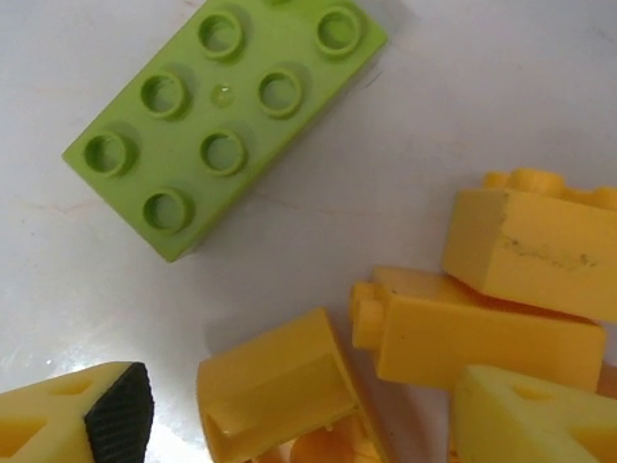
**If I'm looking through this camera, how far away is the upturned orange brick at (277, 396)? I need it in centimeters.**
~10.5 centimeters

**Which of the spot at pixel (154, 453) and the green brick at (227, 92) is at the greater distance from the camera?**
the spot at pixel (154, 453)

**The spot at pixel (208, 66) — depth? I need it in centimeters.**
~10.0 centimeters

